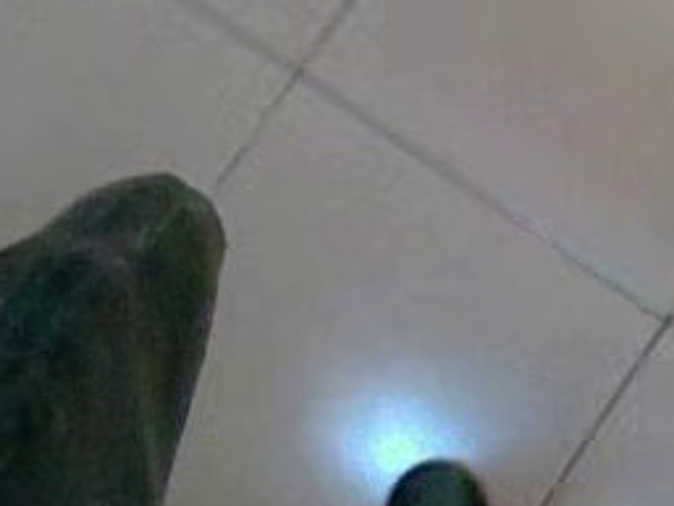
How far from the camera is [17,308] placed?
0.07 meters

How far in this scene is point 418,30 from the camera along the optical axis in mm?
706

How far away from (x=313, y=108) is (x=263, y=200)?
0.07m

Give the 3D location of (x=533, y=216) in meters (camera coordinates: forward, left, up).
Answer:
(0.679, -0.129, 0.025)

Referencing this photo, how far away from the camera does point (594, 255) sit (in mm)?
667

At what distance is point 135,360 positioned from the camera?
83 millimetres

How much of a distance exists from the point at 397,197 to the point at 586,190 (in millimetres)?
125

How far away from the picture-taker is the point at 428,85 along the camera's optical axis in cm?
70.1

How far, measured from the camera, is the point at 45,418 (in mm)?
68

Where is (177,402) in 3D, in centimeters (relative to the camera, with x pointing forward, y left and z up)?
(9.6, 1.4, -1.3)

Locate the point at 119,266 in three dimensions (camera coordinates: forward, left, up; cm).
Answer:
(8.1, 1.6, -0.1)

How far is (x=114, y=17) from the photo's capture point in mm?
764

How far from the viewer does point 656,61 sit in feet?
2.19

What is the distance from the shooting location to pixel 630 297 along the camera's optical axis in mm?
660
